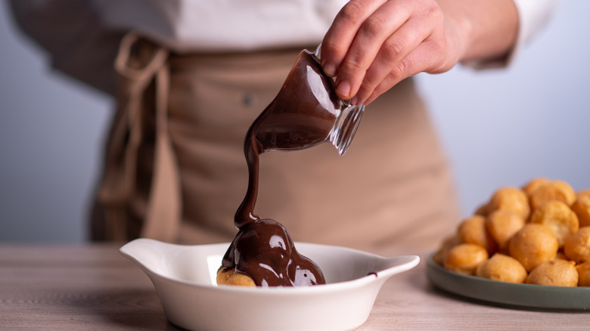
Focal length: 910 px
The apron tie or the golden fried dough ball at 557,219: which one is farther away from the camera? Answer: The apron tie
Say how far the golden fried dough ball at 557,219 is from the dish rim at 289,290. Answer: Roughly 0.266 meters
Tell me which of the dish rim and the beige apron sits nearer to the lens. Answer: The dish rim
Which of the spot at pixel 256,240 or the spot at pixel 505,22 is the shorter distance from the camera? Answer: The spot at pixel 256,240
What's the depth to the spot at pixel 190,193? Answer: Roughly 1.084 meters
